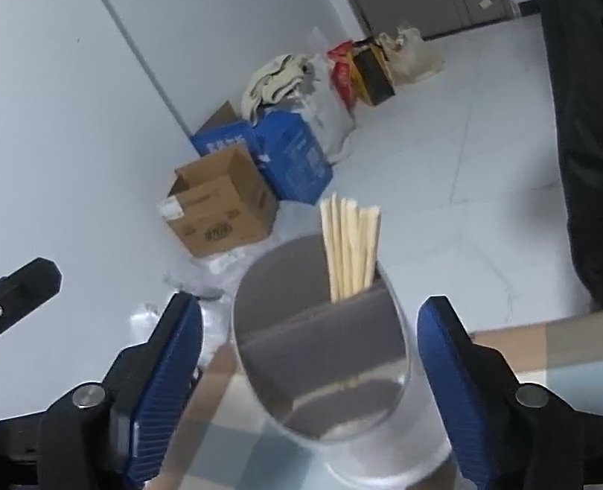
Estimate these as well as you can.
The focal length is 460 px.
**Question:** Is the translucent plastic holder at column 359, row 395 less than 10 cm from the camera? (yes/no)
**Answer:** no

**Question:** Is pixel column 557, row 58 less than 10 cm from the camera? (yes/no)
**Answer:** no

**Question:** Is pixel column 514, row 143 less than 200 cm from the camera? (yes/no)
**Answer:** yes

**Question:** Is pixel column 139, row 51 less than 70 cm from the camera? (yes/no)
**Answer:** no

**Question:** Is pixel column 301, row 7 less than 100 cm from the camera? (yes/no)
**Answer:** no

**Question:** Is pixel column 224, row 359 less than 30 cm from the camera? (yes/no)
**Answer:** no

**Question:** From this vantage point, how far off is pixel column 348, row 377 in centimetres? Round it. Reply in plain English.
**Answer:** In this image, the depth of pixel column 348, row 377 is roughly 31 cm.

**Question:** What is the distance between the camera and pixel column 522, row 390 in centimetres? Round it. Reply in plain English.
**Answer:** From the lens, pixel column 522, row 390 is about 8 cm away.

